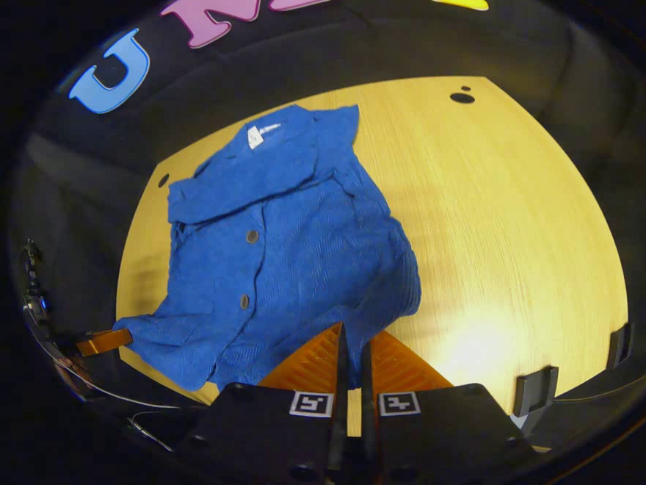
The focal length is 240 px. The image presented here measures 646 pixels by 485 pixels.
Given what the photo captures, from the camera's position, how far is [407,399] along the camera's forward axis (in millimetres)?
58

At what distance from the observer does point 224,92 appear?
0.432 m

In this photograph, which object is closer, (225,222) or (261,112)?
(225,222)

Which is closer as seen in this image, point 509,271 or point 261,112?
point 509,271

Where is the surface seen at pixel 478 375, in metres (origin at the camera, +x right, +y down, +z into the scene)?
(0.164, 0.169, 0.177)

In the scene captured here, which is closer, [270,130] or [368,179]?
[368,179]

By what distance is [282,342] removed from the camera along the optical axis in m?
0.243

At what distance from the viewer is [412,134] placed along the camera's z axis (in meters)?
0.341

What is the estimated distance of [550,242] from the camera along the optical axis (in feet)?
0.652

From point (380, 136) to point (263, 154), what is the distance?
219 mm

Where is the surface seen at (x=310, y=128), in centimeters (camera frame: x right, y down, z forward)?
(-3.0, -24.8, 40.3)

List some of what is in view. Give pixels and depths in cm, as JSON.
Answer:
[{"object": "table", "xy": [506, 212], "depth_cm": 23.9}, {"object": "garment", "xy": [285, 250], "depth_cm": 30.7}]

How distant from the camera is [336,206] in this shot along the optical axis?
30.8cm

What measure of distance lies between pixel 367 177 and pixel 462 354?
280mm

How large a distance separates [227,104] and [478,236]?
25.06 inches

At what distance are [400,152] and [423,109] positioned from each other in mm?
161

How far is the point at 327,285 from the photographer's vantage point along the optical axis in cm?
27.1

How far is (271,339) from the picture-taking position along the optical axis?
0.830ft
